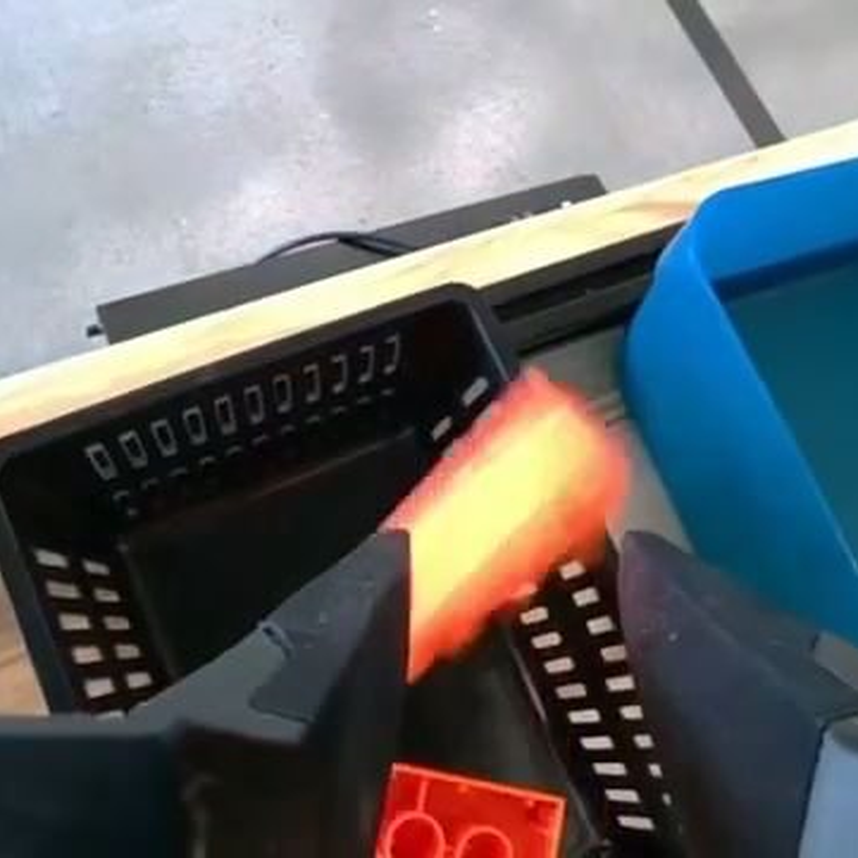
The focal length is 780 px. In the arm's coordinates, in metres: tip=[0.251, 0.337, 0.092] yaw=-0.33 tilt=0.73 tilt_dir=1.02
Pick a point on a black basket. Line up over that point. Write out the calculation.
Black basket: pixel (170, 504)
Where the gripper would land: (421, 645)
Offset right in the image ≈ -0.066 m
Offset up in the image ≈ 0.032 m
Image right, in the arm's axes = (cos(yaw), sin(yaw)) = (cos(-0.33), sin(-0.33)) = (0.946, -0.324)
Image up, in the arm's axes = (-sin(yaw), cos(yaw)) = (0.324, 0.946)
Move = offset right * image right + offset up * image up = -0.066 * (0.946, -0.324) + 0.032 * (0.324, 0.946) = (-0.052, 0.052) m
New position = tip + move = (0.251, 0.337) + (-0.052, 0.052) = (0.199, 0.389) m
Length of the move = sqrt((-0.052)^2 + 0.052^2) = 0.074 m
Lined up before the move (within 0.02 m)? 0.074 >= 0.02, so no
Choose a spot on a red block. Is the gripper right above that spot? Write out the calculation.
Red block: pixel (456, 818)
Where the gripper would land: (421, 645)
Offset right in the image ≈ 0.005 m
Offset up in the image ≈ -0.040 m
Image right, in the arm's axes = (cos(yaw), sin(yaw)) = (cos(-0.33), sin(-0.33)) = (0.946, -0.324)
Image up, in the arm's axes = (-sin(yaw), cos(yaw)) = (0.324, 0.946)
Move = offset right * image right + offset up * image up = 0.005 * (0.946, -0.324) + (-0.040) * (0.324, 0.946) = (-0.008, -0.039) m
New position = tip + move = (0.251, 0.337) + (-0.008, -0.039) = (0.243, 0.298) m
Length of the move = sqrt((-0.008)^2 + (-0.039)^2) = 0.040 m
Lined up (within 0.02 m)? 0.040 >= 0.02, so no
